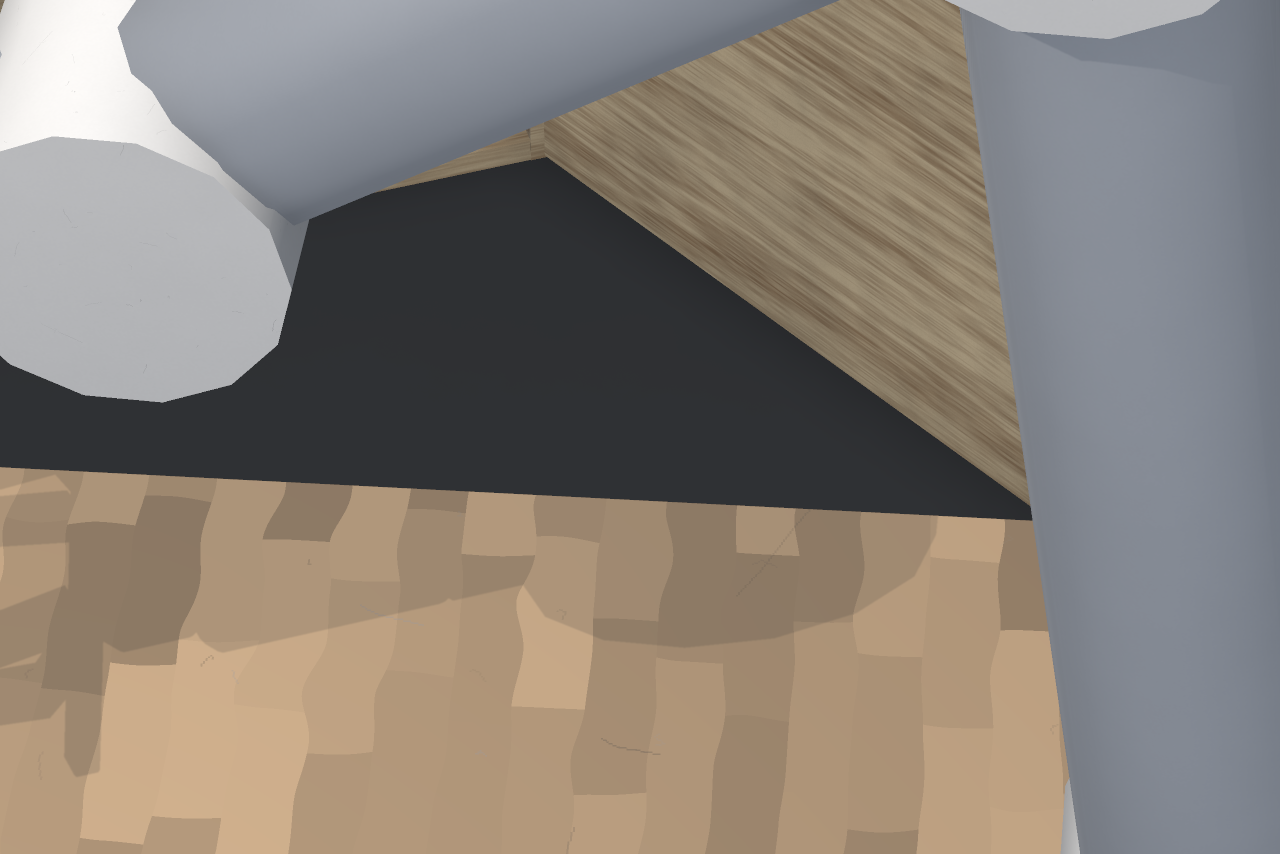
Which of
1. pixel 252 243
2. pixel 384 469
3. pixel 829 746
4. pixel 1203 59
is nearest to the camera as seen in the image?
pixel 1203 59

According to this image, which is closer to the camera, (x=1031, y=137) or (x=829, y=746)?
(x=1031, y=137)

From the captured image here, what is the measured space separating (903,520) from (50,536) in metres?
0.287

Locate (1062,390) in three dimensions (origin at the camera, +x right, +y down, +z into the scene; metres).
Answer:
(0.095, -0.008, 0.996)

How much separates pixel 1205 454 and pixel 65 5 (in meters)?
0.299

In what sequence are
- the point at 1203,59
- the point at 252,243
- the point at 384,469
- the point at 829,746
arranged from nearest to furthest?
the point at 1203,59
the point at 252,243
the point at 829,746
the point at 384,469

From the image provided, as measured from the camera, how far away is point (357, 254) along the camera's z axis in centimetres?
255.2

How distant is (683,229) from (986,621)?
3.601ft

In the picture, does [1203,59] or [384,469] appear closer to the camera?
[1203,59]

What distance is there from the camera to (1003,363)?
235.7cm

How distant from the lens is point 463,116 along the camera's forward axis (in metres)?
1.003

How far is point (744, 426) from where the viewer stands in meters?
2.456

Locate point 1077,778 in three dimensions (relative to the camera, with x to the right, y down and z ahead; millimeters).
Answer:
(111, 89, 1114)

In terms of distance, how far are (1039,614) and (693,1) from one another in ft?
1.780

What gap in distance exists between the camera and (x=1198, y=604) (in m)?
1.035

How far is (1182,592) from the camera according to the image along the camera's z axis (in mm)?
1032

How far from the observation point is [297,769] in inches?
55.50

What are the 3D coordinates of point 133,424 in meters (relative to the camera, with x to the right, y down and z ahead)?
(-0.282, -0.001, 2.458)

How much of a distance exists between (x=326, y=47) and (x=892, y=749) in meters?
0.476

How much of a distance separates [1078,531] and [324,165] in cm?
19.6

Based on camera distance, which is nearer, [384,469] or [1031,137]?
[1031,137]

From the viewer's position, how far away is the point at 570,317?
251.6 cm

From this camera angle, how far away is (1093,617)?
3.442 ft
